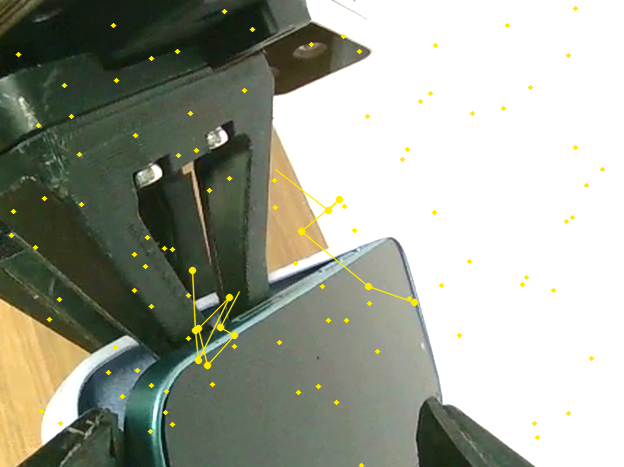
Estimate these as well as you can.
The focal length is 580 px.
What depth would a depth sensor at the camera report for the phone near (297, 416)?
Maybe 12.2 centimeters.
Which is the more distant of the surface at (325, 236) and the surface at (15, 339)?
That would be the surface at (325, 236).
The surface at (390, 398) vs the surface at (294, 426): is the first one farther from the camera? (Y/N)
Y
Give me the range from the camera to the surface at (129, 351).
Estimated at 11.1 centimeters.
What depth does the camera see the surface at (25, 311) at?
The depth is 11.8 centimeters.
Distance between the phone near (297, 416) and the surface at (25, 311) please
~6.2 centimeters
